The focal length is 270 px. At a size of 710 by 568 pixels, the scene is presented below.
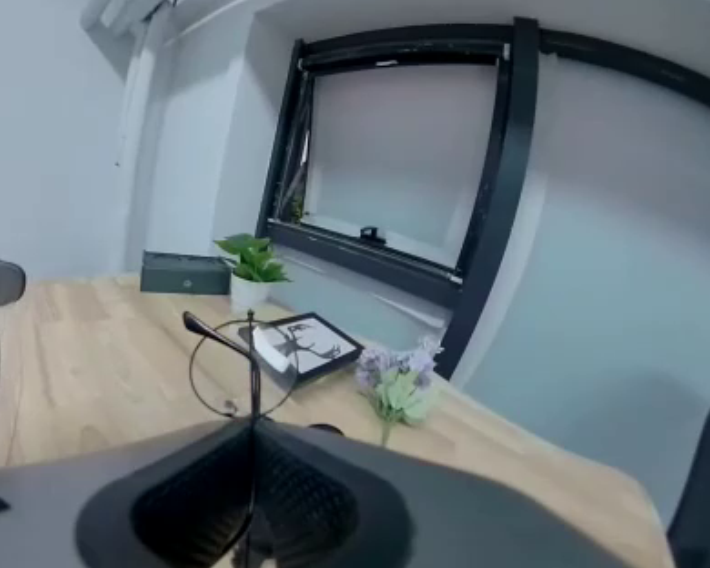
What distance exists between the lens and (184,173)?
41.62 inches

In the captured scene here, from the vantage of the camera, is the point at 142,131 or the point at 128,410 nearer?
the point at 128,410

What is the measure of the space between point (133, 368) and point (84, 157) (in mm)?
1675

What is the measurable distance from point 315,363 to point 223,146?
0.927 meters

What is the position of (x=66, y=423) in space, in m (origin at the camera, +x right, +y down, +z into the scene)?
(-0.319, 0.169, 0.182)

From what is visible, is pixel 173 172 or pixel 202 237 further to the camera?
pixel 173 172

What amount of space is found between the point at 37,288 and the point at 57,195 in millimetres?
1261

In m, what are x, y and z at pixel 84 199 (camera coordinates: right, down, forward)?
(-1.584, -0.552, 1.106)

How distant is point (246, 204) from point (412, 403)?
1.015 m

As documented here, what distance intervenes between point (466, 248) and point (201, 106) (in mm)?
1209

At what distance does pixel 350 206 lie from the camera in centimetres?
119.3

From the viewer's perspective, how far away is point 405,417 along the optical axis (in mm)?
422

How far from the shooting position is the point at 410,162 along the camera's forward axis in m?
1.034

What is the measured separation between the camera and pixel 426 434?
436 mm

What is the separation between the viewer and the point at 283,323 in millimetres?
523

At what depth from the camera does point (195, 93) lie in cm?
98.9

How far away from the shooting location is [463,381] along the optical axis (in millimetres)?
981

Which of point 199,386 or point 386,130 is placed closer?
point 199,386

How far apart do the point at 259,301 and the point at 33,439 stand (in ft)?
1.667

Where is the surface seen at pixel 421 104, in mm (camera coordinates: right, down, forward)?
(277, -651, 960)

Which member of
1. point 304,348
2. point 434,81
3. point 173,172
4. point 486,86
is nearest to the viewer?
point 304,348

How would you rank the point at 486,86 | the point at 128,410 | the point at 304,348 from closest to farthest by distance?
the point at 128,410, the point at 304,348, the point at 486,86

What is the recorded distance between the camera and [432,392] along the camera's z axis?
0.445 metres
